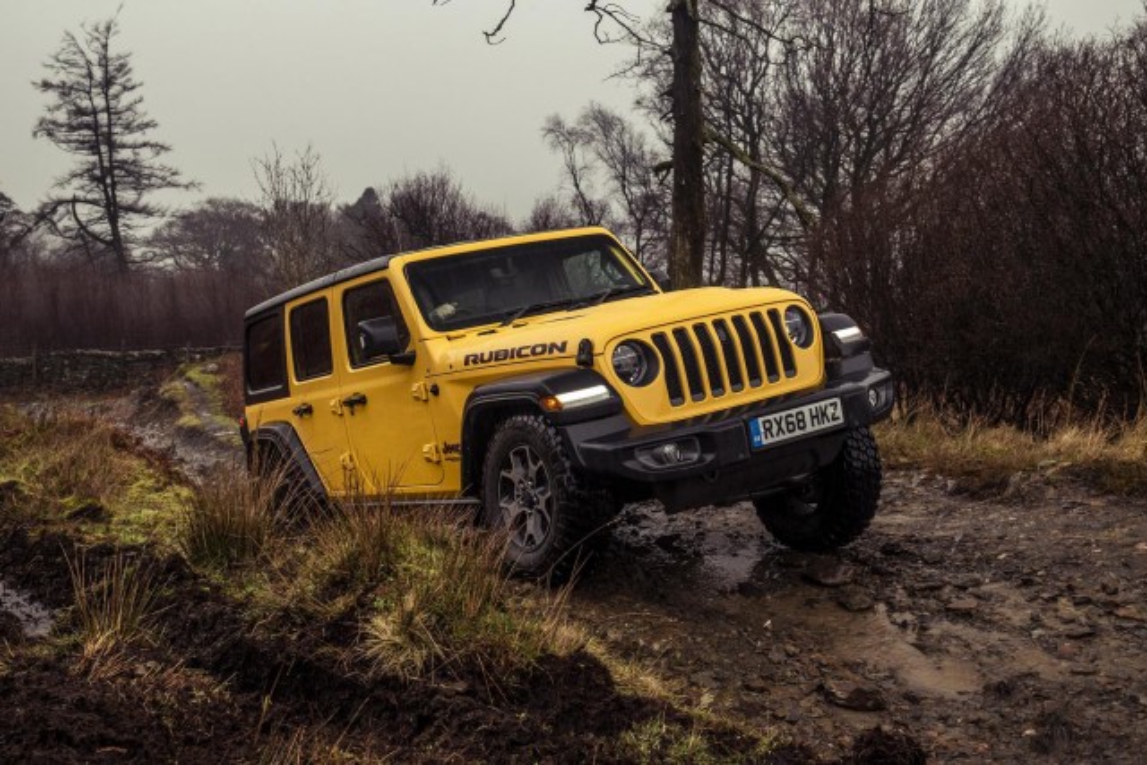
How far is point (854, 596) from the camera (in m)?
5.21
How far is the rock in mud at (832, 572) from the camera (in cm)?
560.9
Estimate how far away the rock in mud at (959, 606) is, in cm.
502.0
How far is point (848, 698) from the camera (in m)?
4.05
